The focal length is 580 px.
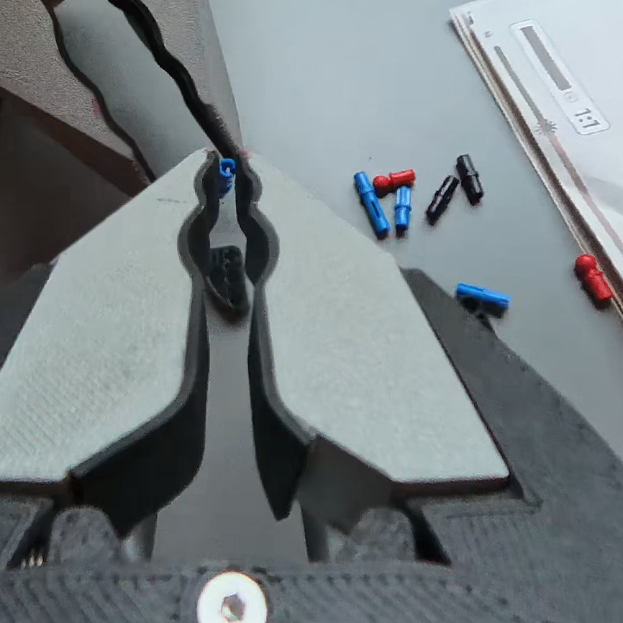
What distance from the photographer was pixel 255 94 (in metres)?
0.226

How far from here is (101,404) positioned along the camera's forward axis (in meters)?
0.072

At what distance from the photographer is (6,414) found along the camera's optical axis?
0.227ft

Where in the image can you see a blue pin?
(226,170)

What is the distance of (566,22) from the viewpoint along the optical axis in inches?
8.75

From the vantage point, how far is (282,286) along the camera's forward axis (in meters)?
0.093

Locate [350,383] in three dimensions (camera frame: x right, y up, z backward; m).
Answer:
(0.004, -0.008, -0.080)

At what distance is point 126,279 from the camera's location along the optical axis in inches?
3.53

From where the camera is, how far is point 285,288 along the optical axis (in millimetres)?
93

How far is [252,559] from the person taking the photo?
18.3 cm
